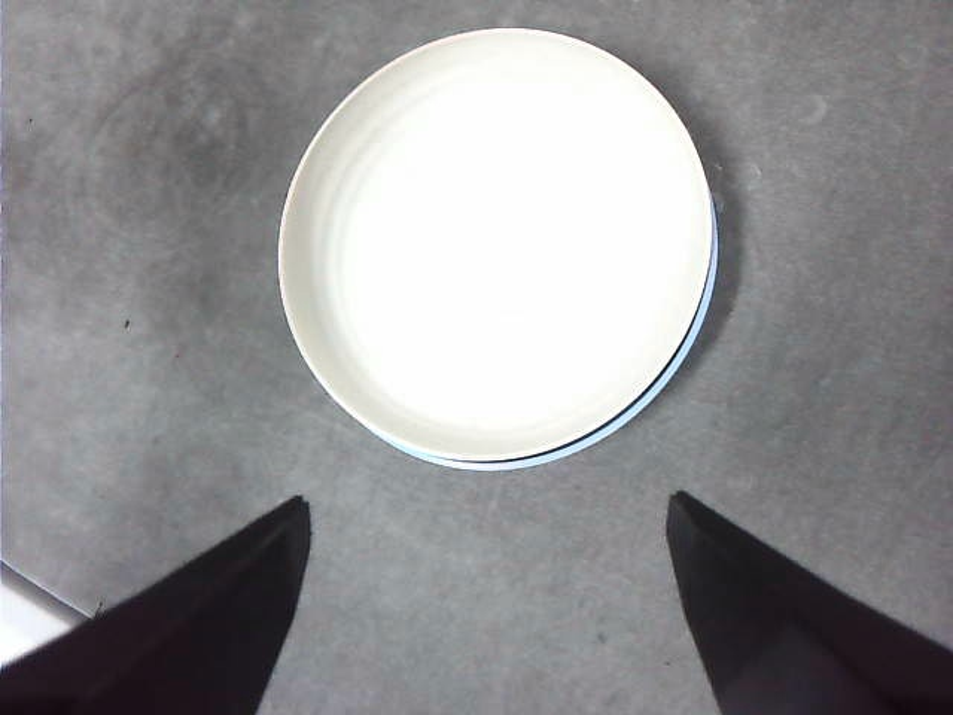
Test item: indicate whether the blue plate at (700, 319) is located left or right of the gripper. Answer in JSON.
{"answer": "right"}
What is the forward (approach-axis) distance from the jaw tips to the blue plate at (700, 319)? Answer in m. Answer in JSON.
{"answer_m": 0.171}
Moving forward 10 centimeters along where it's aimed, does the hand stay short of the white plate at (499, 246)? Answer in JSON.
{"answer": true}
